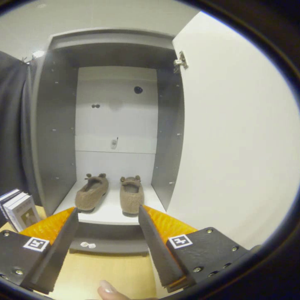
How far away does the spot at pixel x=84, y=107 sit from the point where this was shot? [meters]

0.505 meters

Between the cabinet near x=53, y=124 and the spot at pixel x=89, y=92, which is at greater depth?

the spot at pixel x=89, y=92

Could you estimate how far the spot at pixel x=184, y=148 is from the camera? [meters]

0.339 meters

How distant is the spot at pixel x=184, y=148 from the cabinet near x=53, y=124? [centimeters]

36.4 centimeters

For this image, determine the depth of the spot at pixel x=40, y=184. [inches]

9.5 inches

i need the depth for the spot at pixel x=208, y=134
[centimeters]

24.9 centimeters

